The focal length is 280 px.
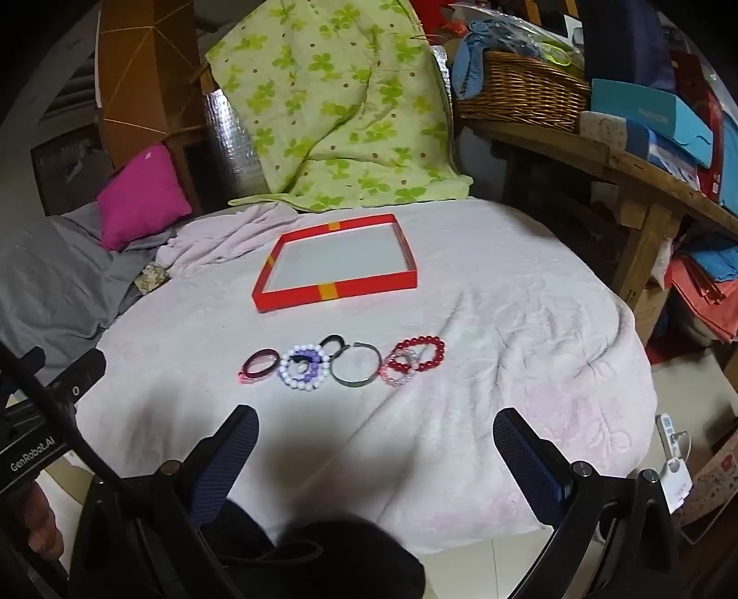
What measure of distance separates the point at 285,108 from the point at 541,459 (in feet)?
3.90

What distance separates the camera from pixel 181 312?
0.50 m

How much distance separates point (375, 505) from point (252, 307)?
382mm

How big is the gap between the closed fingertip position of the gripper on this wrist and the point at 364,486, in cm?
16.4

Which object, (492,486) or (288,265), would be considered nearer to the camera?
(492,486)

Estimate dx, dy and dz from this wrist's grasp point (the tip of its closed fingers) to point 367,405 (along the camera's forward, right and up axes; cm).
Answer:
(17.0, -0.8, -5.1)

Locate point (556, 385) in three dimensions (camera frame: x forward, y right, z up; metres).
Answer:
(0.280, 0.217, -0.072)

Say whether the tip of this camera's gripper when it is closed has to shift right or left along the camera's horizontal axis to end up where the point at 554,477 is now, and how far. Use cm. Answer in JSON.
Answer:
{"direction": "right", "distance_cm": 5.1}

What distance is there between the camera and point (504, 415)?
96mm

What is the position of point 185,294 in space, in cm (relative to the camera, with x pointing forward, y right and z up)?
(56.6, -45.0, 7.3)

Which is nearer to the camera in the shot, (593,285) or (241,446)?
(241,446)

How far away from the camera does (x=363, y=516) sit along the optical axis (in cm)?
22.7

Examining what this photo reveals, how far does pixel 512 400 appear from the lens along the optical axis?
278 mm

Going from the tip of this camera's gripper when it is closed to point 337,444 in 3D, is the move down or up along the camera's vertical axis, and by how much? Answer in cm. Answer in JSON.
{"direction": "down", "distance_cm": 8.6}

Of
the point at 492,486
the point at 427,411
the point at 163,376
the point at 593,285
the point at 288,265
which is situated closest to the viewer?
the point at 492,486

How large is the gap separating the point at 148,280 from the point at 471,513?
946 millimetres

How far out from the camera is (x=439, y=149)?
875mm

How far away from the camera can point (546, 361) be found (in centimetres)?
30.5

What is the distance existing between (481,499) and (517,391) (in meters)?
0.13

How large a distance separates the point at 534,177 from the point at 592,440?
1.13 metres

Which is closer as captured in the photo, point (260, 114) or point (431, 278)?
point (431, 278)

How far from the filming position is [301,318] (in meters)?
0.42

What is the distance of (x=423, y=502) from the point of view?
9.02 inches

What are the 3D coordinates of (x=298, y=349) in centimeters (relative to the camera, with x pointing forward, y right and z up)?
(35.4, -9.6, -3.1)

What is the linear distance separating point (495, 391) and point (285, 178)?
1.03 meters

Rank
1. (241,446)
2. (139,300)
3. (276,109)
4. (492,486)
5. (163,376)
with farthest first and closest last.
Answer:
(276,109) > (139,300) > (163,376) > (492,486) > (241,446)

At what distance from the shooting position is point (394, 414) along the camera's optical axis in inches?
11.23
